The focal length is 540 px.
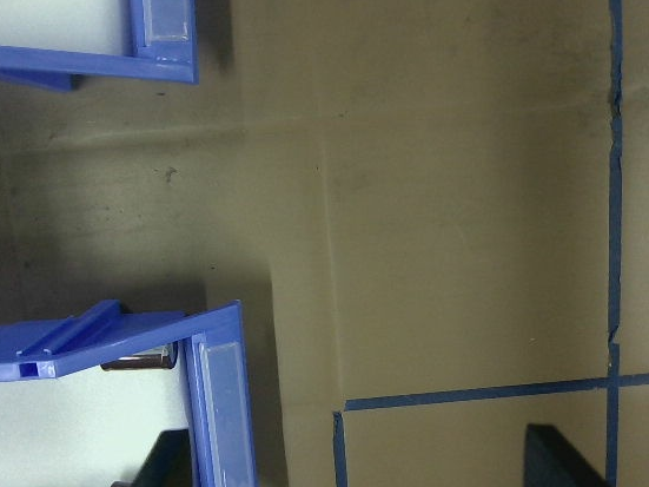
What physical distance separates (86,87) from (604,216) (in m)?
0.424

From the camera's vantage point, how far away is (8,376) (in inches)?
12.22

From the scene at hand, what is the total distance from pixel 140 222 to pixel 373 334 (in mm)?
212

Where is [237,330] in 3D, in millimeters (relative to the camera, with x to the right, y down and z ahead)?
(-62, 62, 388)

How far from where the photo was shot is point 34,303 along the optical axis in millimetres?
445

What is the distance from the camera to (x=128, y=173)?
1.409 feet

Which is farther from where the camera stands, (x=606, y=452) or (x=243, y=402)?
(x=606, y=452)

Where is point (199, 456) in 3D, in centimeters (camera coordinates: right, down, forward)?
(-9.0, 15.4, 39.3)

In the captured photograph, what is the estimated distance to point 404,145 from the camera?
1.417 feet

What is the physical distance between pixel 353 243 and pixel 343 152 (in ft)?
0.241

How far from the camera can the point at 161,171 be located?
430mm

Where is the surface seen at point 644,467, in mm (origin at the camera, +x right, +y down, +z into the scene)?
(284, 198, 485)

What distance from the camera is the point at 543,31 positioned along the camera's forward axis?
42.1cm

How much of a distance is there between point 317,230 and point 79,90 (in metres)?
0.214

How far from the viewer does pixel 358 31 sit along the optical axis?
0.417 metres

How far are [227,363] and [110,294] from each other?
13.0 cm

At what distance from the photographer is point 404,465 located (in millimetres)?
478

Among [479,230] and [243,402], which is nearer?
[243,402]

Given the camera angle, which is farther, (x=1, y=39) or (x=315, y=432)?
(x=315, y=432)

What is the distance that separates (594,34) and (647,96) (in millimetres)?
65

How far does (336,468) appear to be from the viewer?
476 millimetres
